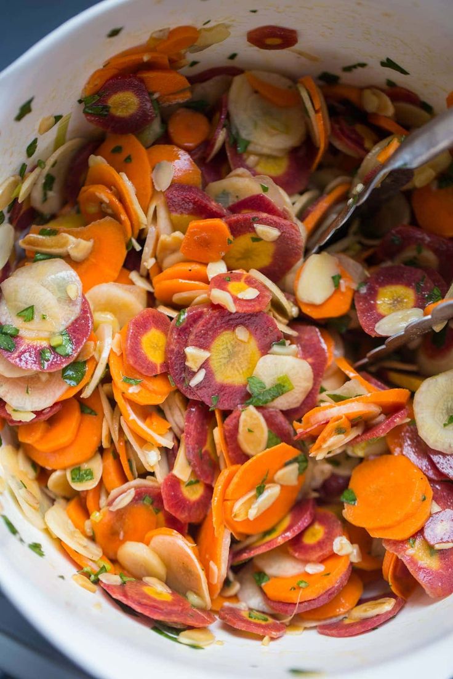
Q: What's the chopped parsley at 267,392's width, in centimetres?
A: About 0.9 cm, judging by the image.
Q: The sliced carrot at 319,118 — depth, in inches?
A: I'd estimate 12.8 in.
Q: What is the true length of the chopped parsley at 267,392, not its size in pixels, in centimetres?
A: It measures roughly 1.7 cm.
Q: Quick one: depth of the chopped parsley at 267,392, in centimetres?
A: The camera is 32.5 cm from the chopped parsley at 267,392.
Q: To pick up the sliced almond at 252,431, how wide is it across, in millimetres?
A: My estimate is 10 mm.
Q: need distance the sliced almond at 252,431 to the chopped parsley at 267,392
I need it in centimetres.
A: Around 1.5 cm, point to point.
